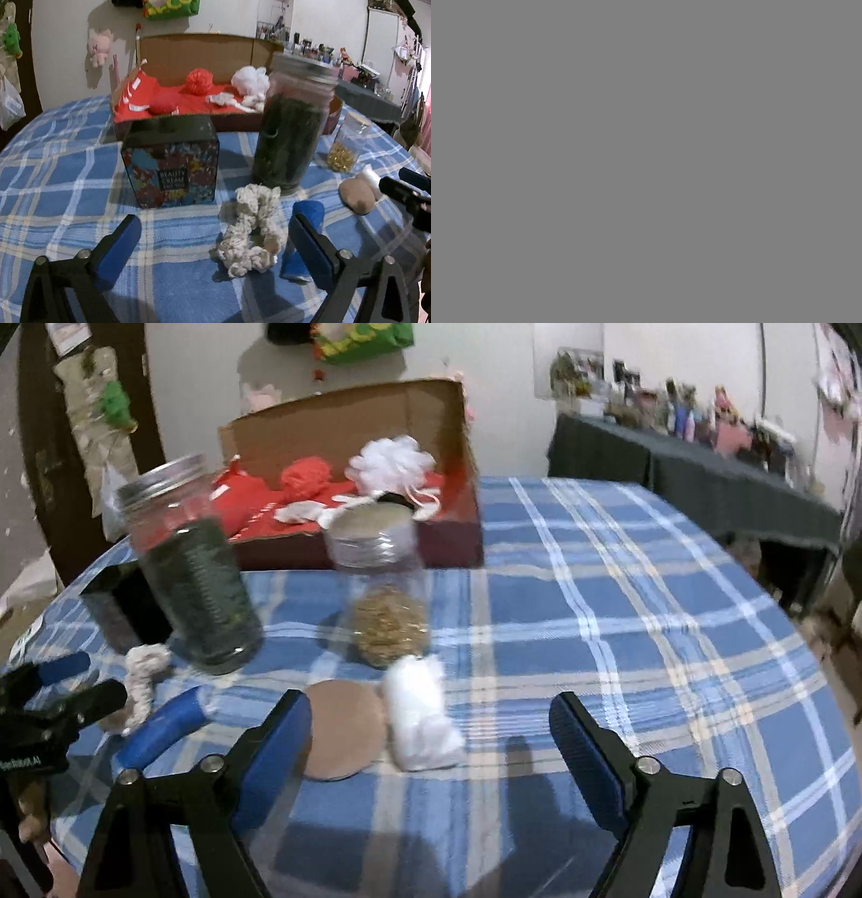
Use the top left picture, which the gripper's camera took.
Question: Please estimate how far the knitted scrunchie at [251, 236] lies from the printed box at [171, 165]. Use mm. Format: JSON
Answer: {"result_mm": 82}

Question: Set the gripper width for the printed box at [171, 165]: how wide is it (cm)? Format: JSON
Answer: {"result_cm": 7}

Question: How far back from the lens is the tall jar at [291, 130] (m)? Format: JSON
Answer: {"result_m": 0.13}

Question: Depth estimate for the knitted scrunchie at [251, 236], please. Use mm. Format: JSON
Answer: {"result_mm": 136}

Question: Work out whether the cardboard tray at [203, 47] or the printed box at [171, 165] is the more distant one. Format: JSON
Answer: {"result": "cardboard tray"}

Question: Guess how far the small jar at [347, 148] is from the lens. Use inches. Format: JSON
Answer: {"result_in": 7}

